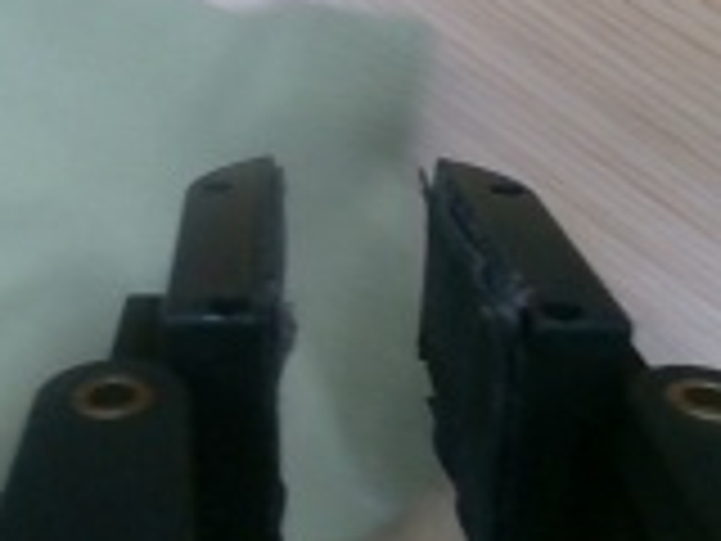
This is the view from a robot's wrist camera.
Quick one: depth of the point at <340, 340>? 13.2 centimetres
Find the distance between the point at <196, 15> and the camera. 15.6 centimetres
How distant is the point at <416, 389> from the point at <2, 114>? 7.6 centimetres
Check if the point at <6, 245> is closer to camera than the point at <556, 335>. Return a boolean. false
